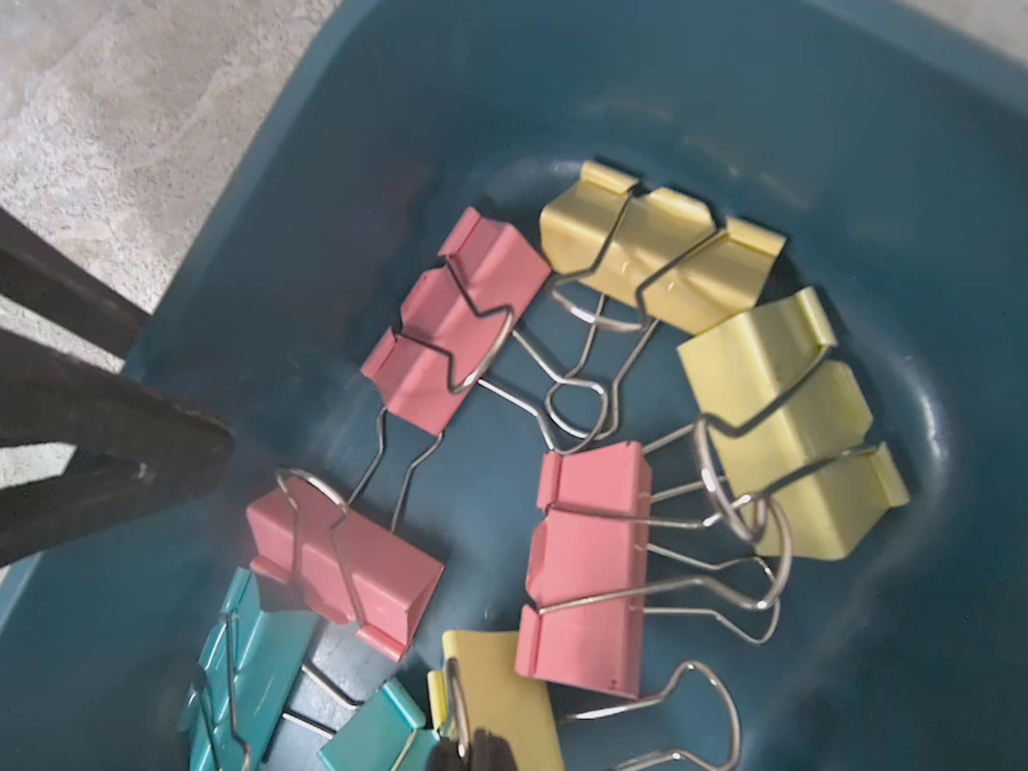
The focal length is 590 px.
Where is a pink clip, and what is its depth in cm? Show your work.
Position in the image: (465, 303)
Endpoints: (394, 413), (515, 229)
Span in the image = sqrt((515 - 394)**2 + (413 - 229)**2) = 220 px
True span ~ 5.1 cm
Distance = focal length * true span / span in the image = 590 * 5.1 / 220 = 13.7 cm
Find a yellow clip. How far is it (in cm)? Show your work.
Position in the image: (716, 281)
Endpoints: (549, 204), (758, 294)
Span in the image = sqrt((758 - 549)**2 + (294 - 204)**2) = 228 px
True span ~ 5.0 cm
Distance = focal length * true span / span in the image = 590 * 5.0 / 228 = 12.9 cm
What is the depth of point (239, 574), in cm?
16.5
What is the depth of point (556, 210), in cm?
13.8
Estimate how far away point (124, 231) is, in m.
0.193
